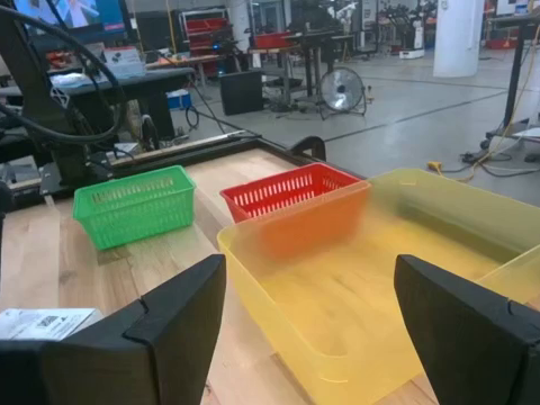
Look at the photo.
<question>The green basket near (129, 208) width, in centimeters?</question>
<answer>Probably around 14.0 centimeters.</answer>
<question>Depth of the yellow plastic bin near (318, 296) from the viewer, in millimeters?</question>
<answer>About 346 millimeters from the camera.</answer>
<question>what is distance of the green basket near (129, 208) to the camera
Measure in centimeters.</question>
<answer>Its depth is about 45.9 centimeters.</answer>
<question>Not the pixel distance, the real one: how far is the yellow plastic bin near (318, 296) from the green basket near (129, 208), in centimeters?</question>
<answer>Close to 26.5 centimeters.</answer>
